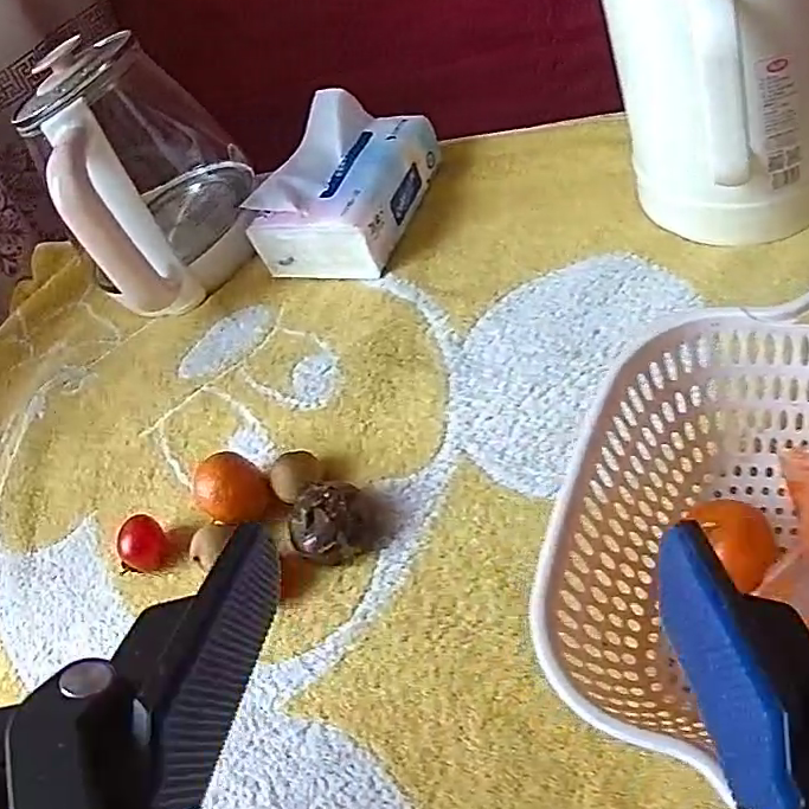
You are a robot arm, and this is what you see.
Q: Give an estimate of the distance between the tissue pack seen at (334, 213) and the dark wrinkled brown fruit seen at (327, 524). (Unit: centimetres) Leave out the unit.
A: 21.0
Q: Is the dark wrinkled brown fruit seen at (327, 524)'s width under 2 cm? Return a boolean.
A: False
